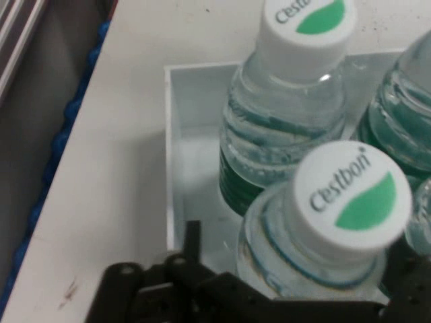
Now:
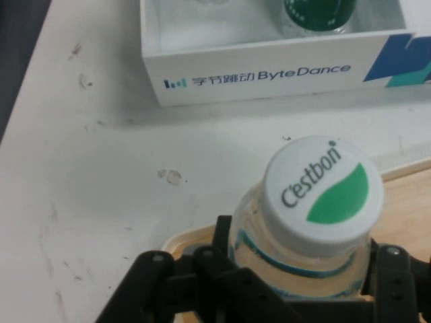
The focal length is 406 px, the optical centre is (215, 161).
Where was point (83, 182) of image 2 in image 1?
out of view
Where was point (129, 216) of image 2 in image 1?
out of view
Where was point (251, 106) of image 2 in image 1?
out of view
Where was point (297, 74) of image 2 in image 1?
out of view
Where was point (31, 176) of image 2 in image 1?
out of view
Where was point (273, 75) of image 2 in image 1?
out of view
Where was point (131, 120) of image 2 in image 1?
out of view
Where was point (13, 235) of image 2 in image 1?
out of view
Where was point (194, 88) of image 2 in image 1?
out of view
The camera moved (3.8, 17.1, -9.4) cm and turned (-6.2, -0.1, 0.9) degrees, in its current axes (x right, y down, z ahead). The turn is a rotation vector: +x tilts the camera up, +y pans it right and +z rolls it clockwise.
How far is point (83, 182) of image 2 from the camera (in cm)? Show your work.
Match in image 1: out of view, so can't triangulate
Depth ~ 35.0 cm
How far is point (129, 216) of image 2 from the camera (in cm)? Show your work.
Match in image 1: out of view, so can't triangulate
Depth ~ 33.7 cm
